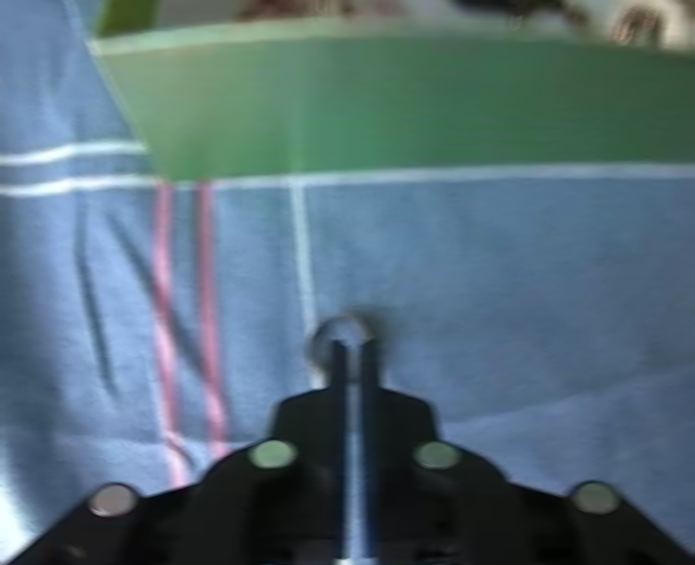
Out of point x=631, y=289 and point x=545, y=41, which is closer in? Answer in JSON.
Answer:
{"value": "point x=545, y=41"}
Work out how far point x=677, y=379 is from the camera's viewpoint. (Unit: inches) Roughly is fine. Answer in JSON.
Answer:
{"value_in": 6}
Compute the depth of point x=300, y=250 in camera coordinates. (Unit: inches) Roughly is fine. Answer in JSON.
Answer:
{"value_in": 6}
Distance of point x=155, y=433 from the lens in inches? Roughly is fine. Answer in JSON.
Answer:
{"value_in": 6}
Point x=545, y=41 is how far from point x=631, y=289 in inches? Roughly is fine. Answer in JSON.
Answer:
{"value_in": 4}
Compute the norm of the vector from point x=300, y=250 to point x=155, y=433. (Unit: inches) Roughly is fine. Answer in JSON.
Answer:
{"value_in": 3}
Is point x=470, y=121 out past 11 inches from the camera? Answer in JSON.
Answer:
{"value": false}
